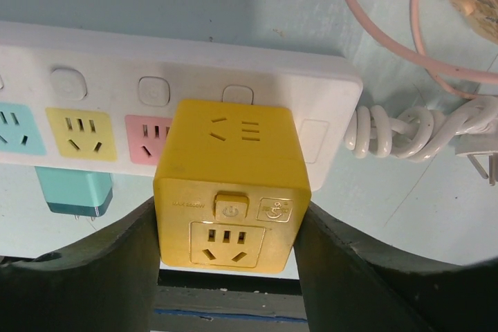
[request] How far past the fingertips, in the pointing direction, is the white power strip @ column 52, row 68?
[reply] 4.4 cm
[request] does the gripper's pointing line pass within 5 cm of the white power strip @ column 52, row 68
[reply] No
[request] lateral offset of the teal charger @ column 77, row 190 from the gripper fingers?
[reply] Left 10.2 cm
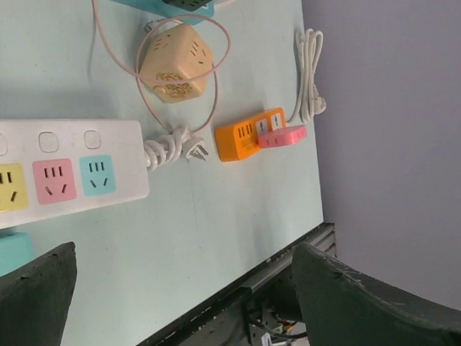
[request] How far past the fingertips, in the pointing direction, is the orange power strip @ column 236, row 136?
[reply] 30.7 cm
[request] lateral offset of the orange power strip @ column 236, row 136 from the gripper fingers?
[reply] Right 6.8 cm
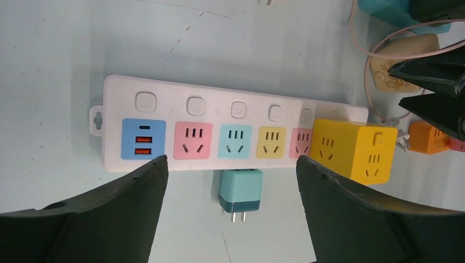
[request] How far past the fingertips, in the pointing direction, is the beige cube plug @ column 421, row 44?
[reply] 18.5 cm
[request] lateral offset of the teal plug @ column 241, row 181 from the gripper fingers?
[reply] Right 0.9 cm
